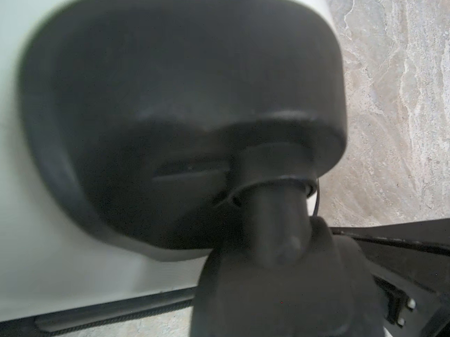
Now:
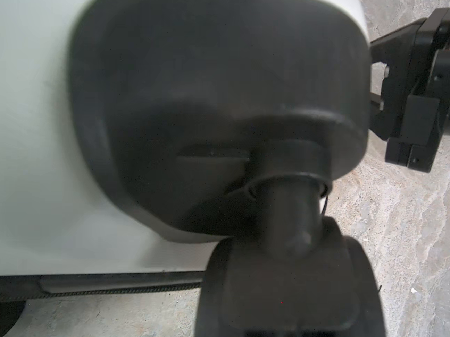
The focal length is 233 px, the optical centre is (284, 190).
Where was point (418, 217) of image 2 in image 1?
hidden
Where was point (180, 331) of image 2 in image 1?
out of view
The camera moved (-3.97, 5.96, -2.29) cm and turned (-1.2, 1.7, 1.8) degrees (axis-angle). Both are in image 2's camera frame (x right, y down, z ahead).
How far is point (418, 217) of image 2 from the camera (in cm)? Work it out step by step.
Match in image 1: hidden, so can't triangulate
Depth ≈ 31.0 cm
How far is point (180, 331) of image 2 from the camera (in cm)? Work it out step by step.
Match in image 1: out of view, so can't triangulate
Depth ≈ 23.5 cm
